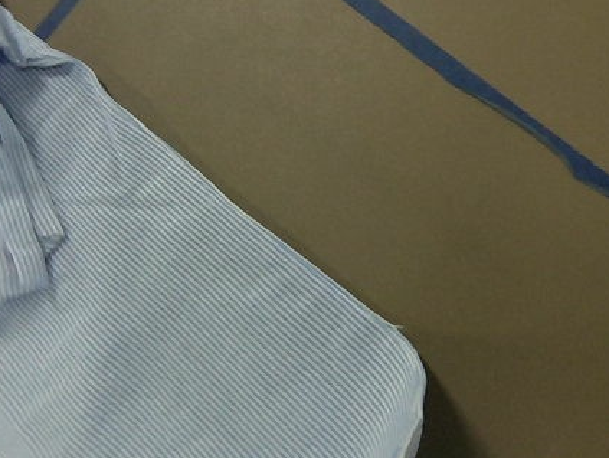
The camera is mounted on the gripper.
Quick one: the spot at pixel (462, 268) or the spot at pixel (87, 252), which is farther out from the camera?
spot at pixel (87, 252)
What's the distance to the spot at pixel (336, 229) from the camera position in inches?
11.6
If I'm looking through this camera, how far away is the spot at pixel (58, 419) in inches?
12.2
